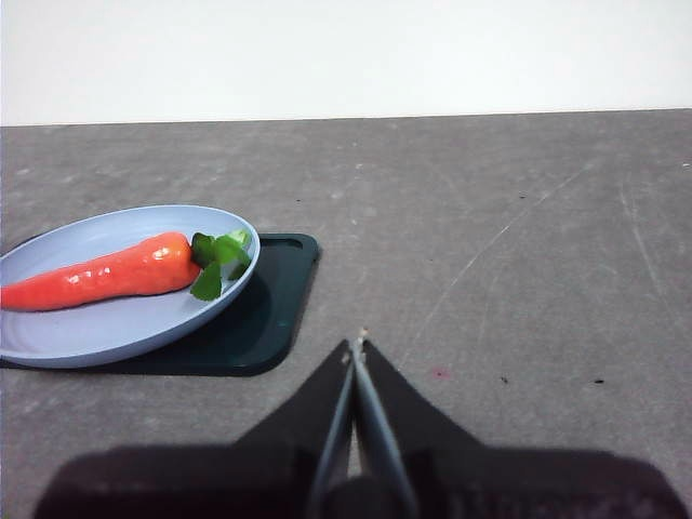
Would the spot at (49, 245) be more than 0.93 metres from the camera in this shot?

No

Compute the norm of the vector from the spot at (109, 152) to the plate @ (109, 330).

Approx. 42.0 centimetres

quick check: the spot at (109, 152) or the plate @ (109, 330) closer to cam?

The plate @ (109, 330)

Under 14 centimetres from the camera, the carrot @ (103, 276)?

No

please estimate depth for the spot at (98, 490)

Approx. 5.2 centimetres

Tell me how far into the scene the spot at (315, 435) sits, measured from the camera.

Approx. 8.2 centimetres

